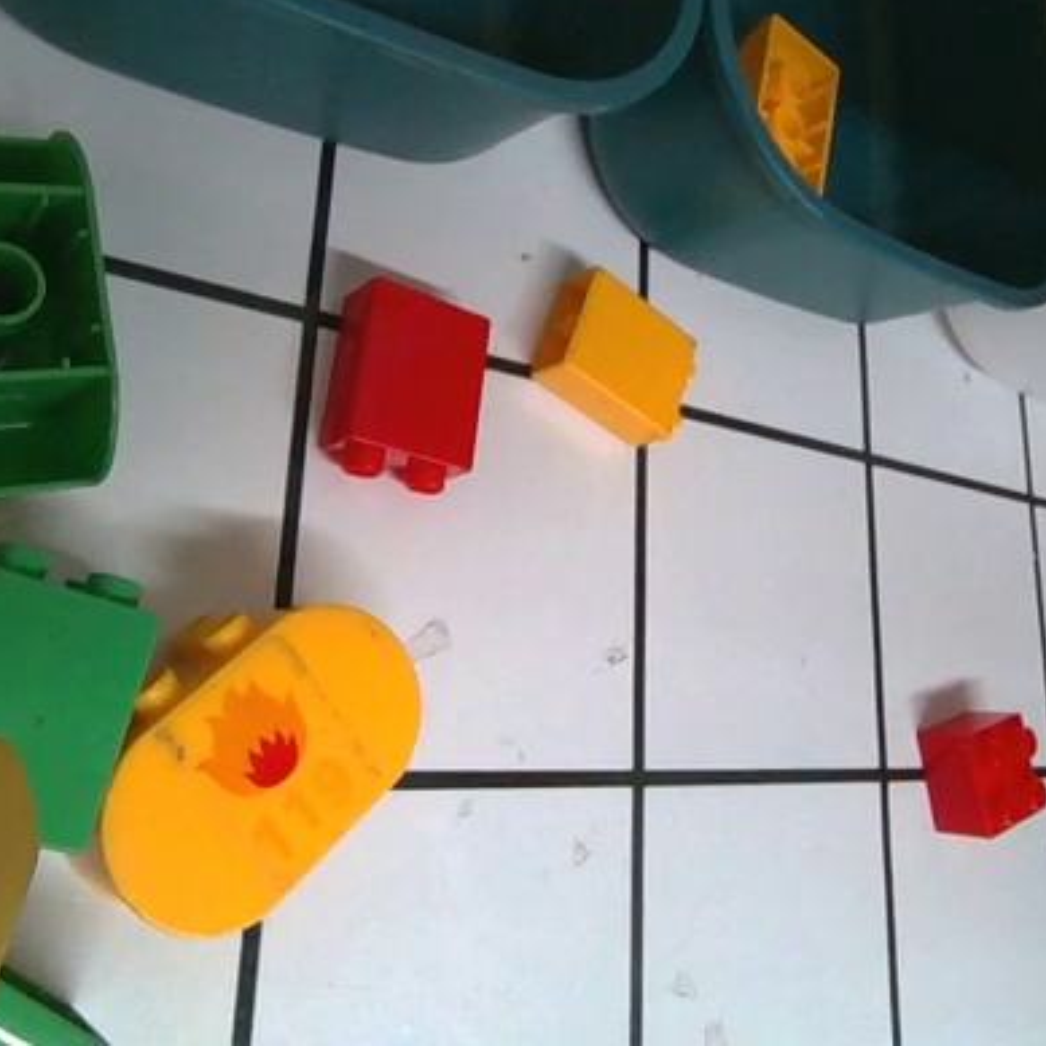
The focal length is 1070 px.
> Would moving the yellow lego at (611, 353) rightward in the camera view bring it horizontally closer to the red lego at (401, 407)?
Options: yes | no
no
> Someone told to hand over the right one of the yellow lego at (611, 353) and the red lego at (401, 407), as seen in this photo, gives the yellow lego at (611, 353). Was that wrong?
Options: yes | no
no
